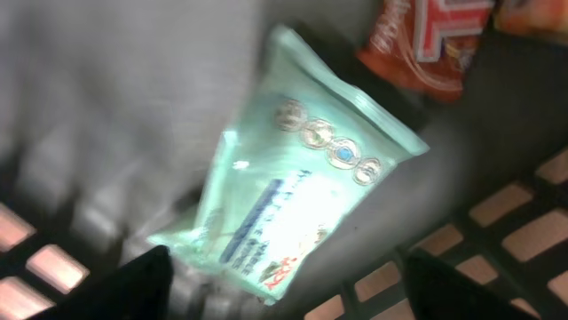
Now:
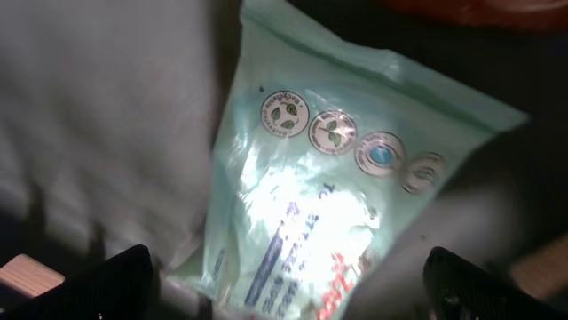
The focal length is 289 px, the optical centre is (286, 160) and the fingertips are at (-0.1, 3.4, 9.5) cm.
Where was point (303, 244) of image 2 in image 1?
[276, 213]
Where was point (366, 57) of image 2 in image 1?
[347, 90]
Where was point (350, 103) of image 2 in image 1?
[332, 117]
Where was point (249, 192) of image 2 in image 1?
[247, 167]
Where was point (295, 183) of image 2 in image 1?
[282, 165]
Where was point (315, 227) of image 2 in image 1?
[289, 201]
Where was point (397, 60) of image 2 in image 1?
[363, 97]
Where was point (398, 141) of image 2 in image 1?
[356, 147]
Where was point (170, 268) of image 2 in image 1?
[138, 238]
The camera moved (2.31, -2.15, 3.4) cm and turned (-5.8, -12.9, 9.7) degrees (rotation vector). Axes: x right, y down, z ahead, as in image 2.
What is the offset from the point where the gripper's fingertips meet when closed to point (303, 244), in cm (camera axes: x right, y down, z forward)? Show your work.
Same point in image 1: (276, 213)
Lens distortion: small
Corrected for the turn = (276, 213) rotated by (5.8, 12.9, -9.7) degrees = (348, 179)
Shift in y = 179 − 244 = -65 px
Pixels from centre = 179 − 160 = 19 px
Depth = (focal length × move down − pixels from centre × move ahead) ÷ shift = (289 × (-2.15) − 19 × 3.4) ÷ (-65) = (-621.35 − 64.6) ÷ (-65) = -685.95 ÷ (-65) = 10.6 cm
Right of the camera = (x − centre x) × depth ÷ focal length = (303 − 286) × 10.6 ÷ 289 = 0.6 cm
Down from the camera = (y − centre y) × depth ÷ focal length = (244 − 160) × 10.6 ÷ 289 = 3.1 cm
Offset = (right, down, depth) − fingertips = (0.6, 3.1, 10.6) − (-0.1, 3.4, 9.5) = (0.7, -0.3, 1.1) cm
Between the fingers? maybe
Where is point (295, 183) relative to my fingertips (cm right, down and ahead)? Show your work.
Same point in image 1: (282, 165)
Lens distortion: small
Corrected for the turn = (282, 165) rotated by (5.8, 12.9, -9.7) degrees = (346, 130)
Shift in y = 130 − 183 = -53 px
Pixels from centre = 130 − 160 = -30 px
Depth = (focal length × move down − pixels from centre × move ahead) ÷ shift = (289 × (-2.15) − (-30) × 3.4) ÷ (-53) = (-621.35 − (-102)) ÷ (-53) = -519.35 ÷ (-53) = 9.8 cm
Right of the camera = (x − centre x) × depth ÷ focal length = (295 − 286) × 9.8 ÷ 289 = 0.3 cm
Down from the camera = (y − centre y) × depth ÷ focal length = (183 − 160) × 9.8 ÷ 289 = 0.8 cm
Offset = (right, down, depth) − fingertips = (0.3, 0.8, 9.8) − (-0.1, 3.4, 9.5) = (0.4, -2.6, 0.3) cm
Between the fingers? no
